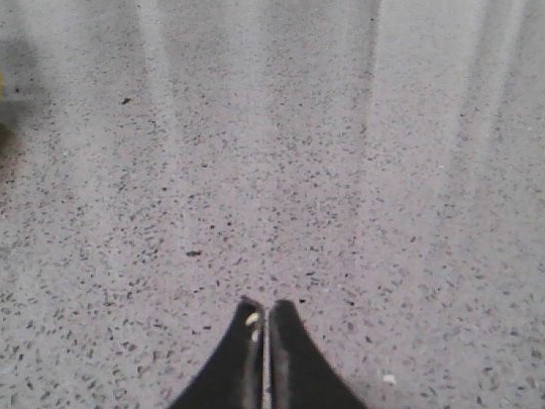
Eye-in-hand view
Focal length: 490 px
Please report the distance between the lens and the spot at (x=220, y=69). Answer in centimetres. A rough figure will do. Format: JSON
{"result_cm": 36}
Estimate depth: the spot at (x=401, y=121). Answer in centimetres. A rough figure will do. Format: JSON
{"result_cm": 29}
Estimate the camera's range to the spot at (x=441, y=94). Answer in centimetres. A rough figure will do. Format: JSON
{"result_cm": 32}
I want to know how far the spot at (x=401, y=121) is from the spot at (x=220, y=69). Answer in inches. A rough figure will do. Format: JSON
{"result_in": 6}
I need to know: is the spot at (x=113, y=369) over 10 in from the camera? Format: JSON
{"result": false}
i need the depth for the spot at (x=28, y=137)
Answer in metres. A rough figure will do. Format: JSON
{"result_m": 0.28}
